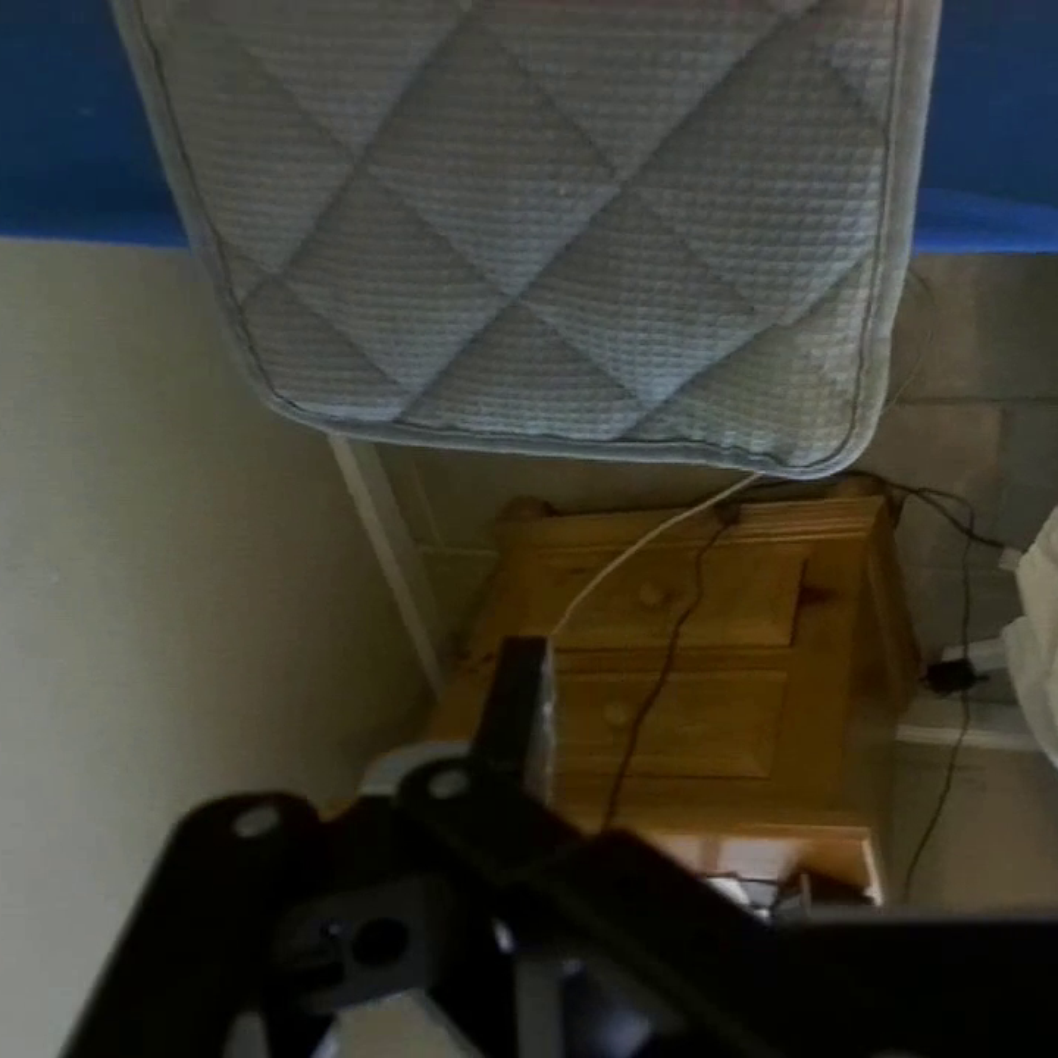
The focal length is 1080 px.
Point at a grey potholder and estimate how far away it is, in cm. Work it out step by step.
Location: (548, 207)
Endpoints: (193, 238), (908, 238)
Size in the image = 908 - 193 = 715 px
True size ≈ 20.0 cm
Depth = focal length * true size / size in the image = 1080 * 20.0 / 715 = 30.2 cm
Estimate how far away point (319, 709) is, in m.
1.62
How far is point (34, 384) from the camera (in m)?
1.10
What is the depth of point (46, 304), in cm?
110.8
